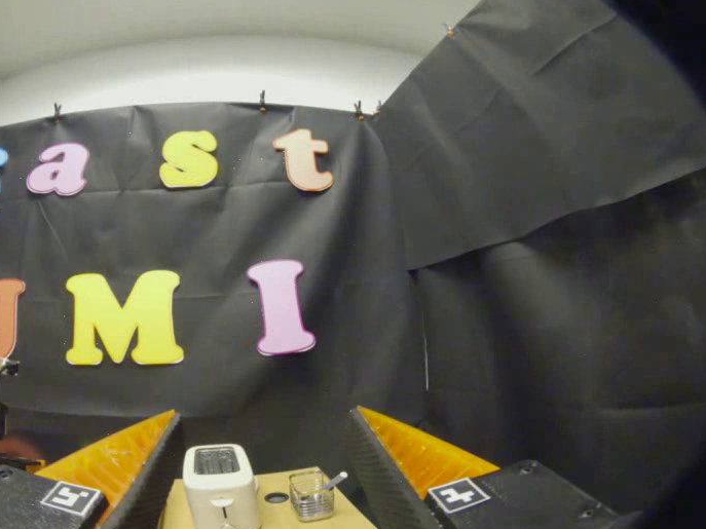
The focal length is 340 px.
I want to know how far the white toaster seen at (219, 489) is from the camera.
(A) 211mm
(B) 730mm
(C) 393mm
C
What distance separates the spot at (131, 168) from the camera?
(A) 1738mm
(B) 401mm
(C) 834mm
(D) 3621mm
C
Work out how far the spot at (249, 318) is from the camera's viewpoint.
(A) 525mm
(B) 857mm
B
Who's farther from the camera here, the spot at (365, 73) or the spot at (378, 117)?
(A) the spot at (365, 73)
(B) the spot at (378, 117)
A
Which is at less depth: the spot at (153, 377) or the spot at (120, 120)?
(A) the spot at (120, 120)
(B) the spot at (153, 377)
B
Work out how far the spot at (453, 328) is from the camera's viewpoint.
(A) 836mm
(B) 8510mm
(C) 3927mm
(D) 1812mm
A
In the actual world, the white toaster seen at (219, 489) is how far from the spot at (120, 120)?
(A) 2152mm
(B) 1256mm
(C) 734mm
B
In the actual world, the spot at (365, 73) is how far from the spot at (378, 117)?
(A) 399mm
(B) 277mm
(C) 831mm
(D) 576mm
C
